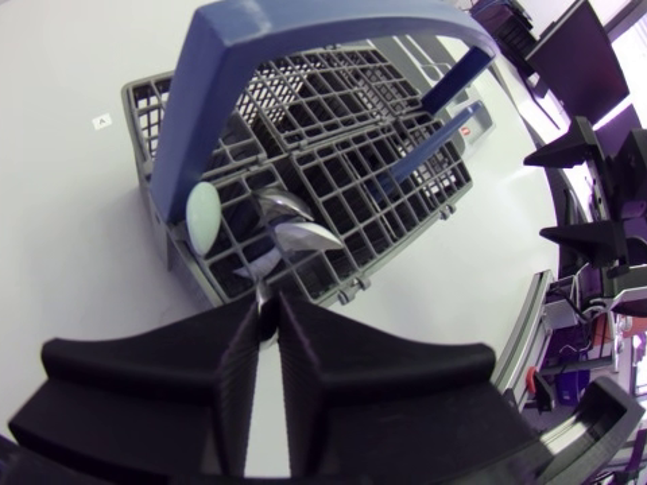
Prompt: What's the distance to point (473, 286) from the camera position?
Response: 38.6 centimetres

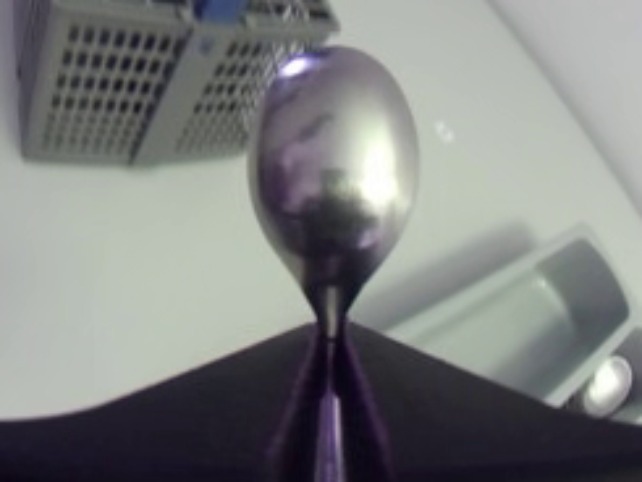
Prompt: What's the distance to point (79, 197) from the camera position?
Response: 30.8 centimetres

